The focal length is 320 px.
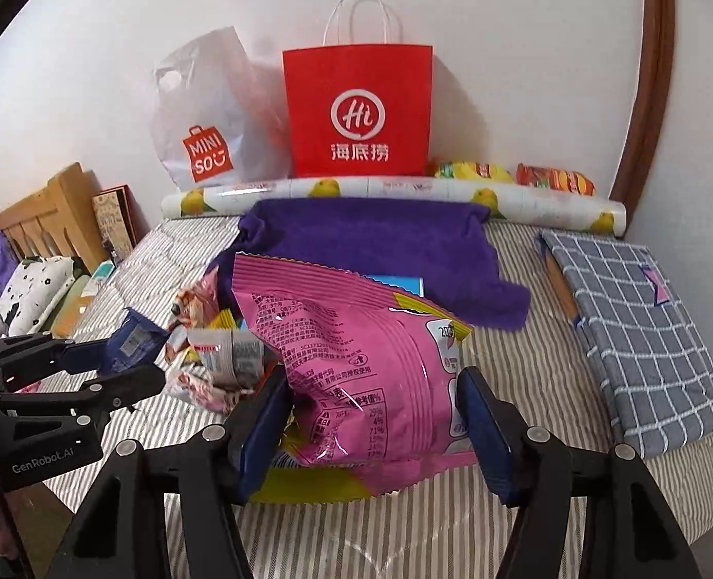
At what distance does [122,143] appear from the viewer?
60.1cm

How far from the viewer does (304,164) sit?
0.51 metres

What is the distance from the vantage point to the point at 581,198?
0.43 metres

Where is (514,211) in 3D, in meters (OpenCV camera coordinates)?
(0.252, -0.126, 0.451)

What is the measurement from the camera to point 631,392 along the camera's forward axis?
20.2 centimetres

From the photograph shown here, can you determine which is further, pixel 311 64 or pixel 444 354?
pixel 311 64

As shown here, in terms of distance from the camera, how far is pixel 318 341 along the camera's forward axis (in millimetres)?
107

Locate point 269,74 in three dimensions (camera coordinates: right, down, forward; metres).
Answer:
(-0.174, -0.412, 0.490)

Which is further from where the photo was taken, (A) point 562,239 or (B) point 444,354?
(A) point 562,239

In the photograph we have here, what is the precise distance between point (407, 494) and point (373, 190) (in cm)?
40.3

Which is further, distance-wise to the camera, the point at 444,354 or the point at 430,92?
the point at 430,92

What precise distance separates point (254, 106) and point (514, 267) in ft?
1.56

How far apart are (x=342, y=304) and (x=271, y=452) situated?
62 millimetres

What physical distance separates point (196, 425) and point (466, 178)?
1.742 feet

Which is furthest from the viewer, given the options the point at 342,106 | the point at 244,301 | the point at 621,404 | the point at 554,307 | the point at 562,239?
the point at 342,106

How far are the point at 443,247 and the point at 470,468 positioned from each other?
29.0 centimetres

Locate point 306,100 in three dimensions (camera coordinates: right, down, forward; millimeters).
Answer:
(-83, -296, 428)

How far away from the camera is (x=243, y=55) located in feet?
1.31

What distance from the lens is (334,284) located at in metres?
0.12

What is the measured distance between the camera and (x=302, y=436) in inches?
3.95

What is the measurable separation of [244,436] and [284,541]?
0.18 meters

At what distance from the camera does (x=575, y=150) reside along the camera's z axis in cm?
49.9

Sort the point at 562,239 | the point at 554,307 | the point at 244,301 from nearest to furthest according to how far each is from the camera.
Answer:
the point at 244,301
the point at 554,307
the point at 562,239
